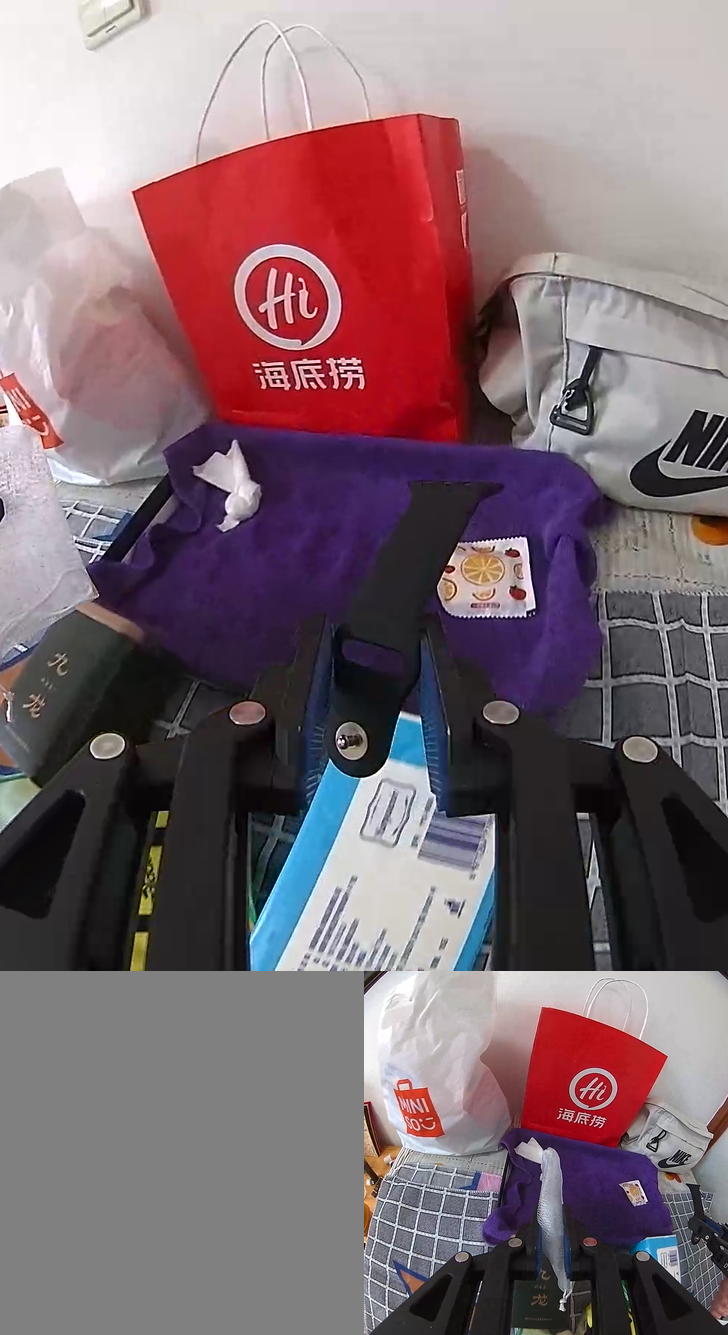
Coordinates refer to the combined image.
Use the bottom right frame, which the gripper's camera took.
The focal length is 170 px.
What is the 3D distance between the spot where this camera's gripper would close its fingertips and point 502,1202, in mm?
141

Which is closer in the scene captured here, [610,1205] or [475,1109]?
[475,1109]

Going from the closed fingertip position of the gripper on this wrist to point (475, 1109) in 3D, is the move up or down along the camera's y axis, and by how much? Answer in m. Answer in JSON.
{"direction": "up", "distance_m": 0.107}

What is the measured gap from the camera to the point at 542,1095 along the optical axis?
0.290m

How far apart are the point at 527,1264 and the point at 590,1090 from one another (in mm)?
277

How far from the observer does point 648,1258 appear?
57 millimetres

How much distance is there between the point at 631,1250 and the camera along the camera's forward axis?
0.245m

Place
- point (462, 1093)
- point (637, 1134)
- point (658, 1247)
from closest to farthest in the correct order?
point (462, 1093), point (658, 1247), point (637, 1134)

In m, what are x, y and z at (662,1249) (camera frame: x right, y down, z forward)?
(0.196, 0.158, 0.204)

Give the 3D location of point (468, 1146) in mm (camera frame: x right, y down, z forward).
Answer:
(-137, -13, 281)

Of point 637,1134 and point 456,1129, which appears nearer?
point 456,1129

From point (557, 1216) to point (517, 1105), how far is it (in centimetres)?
32.2

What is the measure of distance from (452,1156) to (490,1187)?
10.4cm

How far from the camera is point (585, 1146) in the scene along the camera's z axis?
36.0cm

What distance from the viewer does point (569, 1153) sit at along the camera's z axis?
0.361 meters

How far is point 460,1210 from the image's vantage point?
24.4 centimetres

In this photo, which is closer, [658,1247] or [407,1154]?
[658,1247]

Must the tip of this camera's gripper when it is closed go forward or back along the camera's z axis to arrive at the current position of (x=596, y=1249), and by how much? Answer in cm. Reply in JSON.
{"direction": "back", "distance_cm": 5.9}

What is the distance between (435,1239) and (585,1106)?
341 millimetres

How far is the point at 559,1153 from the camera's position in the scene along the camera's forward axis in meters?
0.357

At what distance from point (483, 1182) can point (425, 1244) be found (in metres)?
0.150

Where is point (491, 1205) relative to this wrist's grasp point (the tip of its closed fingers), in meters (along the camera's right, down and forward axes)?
(-0.091, 0.041, 0.132)

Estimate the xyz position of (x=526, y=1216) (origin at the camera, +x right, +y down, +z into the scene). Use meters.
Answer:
(-0.032, 0.100, 0.260)

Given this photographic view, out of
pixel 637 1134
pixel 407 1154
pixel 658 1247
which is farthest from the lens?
pixel 637 1134

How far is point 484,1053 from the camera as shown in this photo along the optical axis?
12.08 inches

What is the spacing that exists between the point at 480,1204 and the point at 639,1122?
1.255 ft

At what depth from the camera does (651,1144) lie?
366 mm
